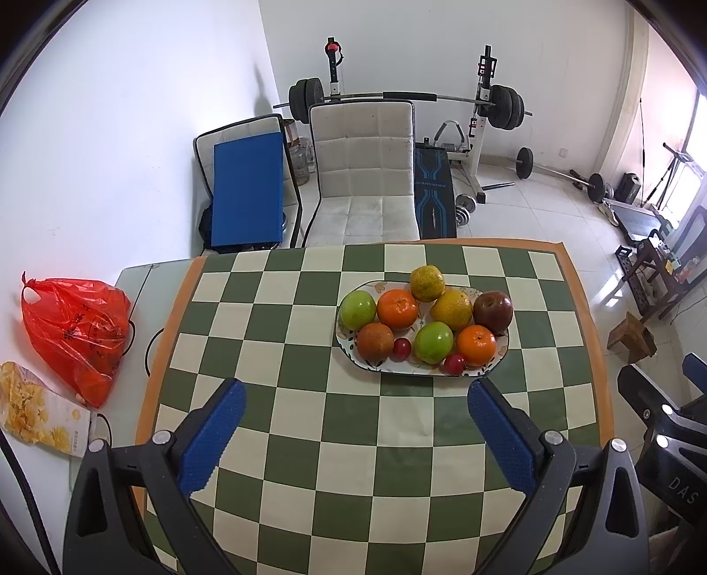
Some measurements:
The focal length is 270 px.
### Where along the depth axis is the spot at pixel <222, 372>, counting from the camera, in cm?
41.9 cm

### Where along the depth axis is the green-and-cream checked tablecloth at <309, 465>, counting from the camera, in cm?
33.3 cm

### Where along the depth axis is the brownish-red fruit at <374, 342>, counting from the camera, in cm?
36.7 cm

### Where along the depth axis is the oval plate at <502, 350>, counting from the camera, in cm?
37.4 cm

